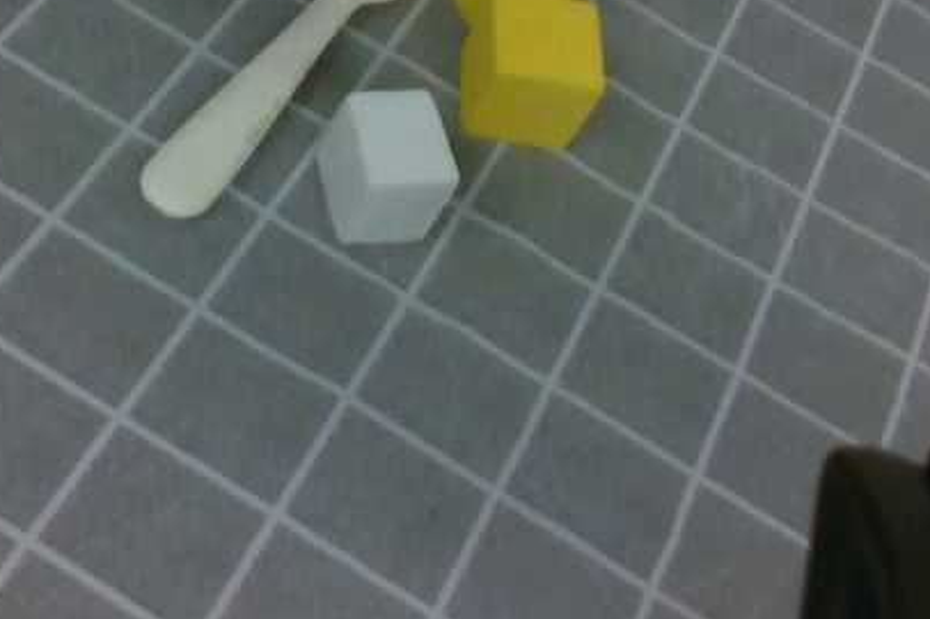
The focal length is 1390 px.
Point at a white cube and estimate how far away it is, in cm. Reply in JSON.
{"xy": [390, 166], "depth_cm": 37.9}
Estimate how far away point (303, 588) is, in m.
0.347
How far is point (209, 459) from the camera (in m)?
0.358
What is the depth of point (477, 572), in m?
0.362
